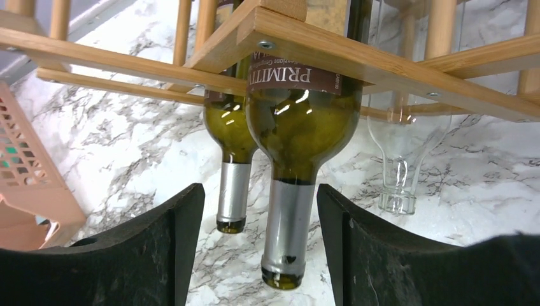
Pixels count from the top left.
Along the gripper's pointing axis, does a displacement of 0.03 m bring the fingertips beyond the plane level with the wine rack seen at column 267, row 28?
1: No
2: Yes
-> 2
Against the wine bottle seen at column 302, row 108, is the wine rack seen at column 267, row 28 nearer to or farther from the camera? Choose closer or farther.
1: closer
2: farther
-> 1
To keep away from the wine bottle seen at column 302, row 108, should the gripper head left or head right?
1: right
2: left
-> 2
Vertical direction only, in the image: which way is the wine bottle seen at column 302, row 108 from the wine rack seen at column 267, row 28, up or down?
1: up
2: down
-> 2
